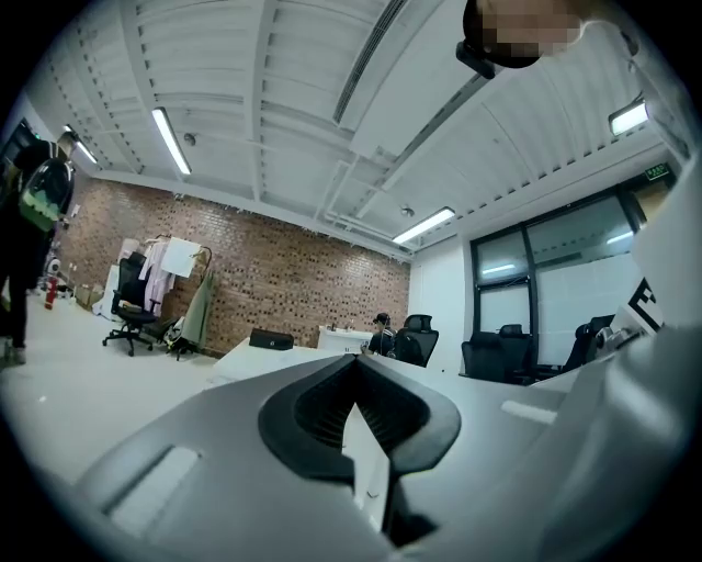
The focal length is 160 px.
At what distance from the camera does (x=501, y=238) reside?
83.60 inches

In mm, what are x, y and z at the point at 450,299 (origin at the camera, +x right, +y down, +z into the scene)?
(1615, 379, 2508)

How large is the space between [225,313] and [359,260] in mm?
2455

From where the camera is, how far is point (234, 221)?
7.670 ft

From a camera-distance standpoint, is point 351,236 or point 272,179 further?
point 351,236

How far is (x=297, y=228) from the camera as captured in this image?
9.108 feet

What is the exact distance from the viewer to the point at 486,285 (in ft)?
7.280

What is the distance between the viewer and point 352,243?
123.69 inches

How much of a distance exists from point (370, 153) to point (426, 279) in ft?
8.215

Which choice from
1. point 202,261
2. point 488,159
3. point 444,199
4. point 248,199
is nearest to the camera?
point 488,159

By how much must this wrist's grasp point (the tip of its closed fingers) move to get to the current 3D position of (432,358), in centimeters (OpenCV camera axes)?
(135.4, 135.4, 239.2)

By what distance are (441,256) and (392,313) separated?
1472 mm

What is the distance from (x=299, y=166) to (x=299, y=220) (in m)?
0.967

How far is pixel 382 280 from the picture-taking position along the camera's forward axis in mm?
3290

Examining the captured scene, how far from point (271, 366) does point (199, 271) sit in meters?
2.398

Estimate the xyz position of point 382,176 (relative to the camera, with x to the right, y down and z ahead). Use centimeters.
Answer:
(39.3, -136.0, 201.9)

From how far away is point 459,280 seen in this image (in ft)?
7.956

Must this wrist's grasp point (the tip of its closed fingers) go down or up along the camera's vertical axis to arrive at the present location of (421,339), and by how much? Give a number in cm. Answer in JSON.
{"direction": "down", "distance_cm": 58.2}

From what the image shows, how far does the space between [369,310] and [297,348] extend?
2194mm

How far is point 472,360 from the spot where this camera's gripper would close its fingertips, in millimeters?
2000

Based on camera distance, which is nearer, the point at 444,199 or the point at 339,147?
the point at 339,147

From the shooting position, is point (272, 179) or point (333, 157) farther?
point (272, 179)

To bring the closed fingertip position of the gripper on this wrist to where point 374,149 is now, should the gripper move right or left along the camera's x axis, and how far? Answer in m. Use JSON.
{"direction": "right", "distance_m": 0.198}

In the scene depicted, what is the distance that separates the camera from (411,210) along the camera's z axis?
2086mm

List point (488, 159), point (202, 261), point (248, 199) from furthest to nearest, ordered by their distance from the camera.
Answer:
point (248, 199) → point (202, 261) → point (488, 159)

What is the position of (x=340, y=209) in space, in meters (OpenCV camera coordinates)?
(-0.229, -1.218, 2.851)

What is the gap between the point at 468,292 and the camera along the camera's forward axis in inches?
91.19
